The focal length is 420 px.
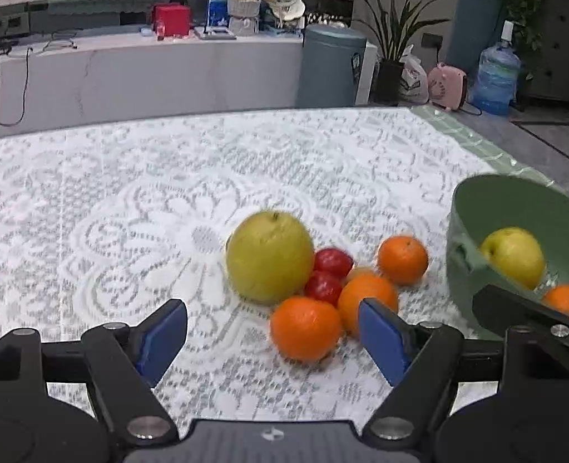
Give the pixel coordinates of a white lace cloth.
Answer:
(48, 226)

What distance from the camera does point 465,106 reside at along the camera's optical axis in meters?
2.247

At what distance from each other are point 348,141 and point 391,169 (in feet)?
0.274

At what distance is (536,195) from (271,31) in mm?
1580

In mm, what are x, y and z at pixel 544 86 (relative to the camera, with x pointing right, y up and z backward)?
(1848, 985, -2378)

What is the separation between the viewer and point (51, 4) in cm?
133.1

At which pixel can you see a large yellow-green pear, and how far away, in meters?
(270, 257), 0.273 meters

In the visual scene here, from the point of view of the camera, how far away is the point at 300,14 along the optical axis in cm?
169.3

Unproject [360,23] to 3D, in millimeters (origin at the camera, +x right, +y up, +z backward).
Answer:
(396, 1058, -1920)

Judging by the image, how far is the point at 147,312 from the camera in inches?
11.21

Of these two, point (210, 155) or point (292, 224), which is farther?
point (210, 155)

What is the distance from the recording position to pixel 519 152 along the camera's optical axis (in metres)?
1.777

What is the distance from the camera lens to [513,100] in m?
2.272

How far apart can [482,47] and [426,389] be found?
2.895 metres

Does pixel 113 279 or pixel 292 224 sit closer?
pixel 292 224

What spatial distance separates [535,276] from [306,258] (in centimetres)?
19.5

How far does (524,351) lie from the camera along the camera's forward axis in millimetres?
83

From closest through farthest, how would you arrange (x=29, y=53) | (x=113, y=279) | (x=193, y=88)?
(x=113, y=279) → (x=29, y=53) → (x=193, y=88)

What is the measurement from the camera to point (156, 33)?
1.503m
